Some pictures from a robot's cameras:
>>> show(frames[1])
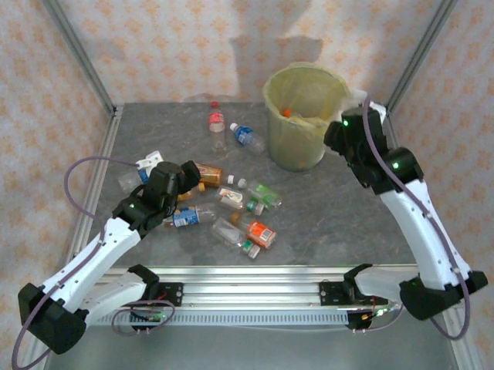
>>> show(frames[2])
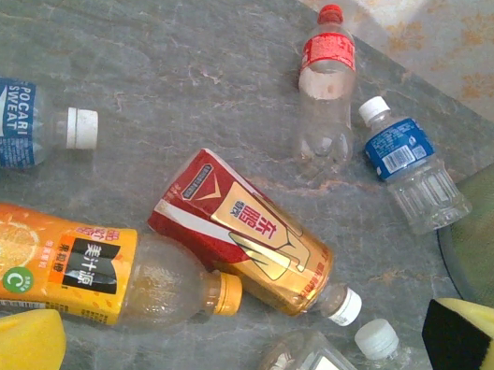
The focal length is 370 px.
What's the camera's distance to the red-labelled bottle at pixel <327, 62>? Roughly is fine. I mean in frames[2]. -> Approximately 0.40 m.
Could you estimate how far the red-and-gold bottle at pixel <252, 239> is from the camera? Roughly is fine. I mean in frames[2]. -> Approximately 0.26 m.
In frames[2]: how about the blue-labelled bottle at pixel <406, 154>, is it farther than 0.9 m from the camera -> No.
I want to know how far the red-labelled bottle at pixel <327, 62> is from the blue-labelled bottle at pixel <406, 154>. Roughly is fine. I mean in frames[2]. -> Approximately 0.13 m.
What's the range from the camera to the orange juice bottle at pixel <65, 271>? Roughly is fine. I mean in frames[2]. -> Approximately 0.21 m.
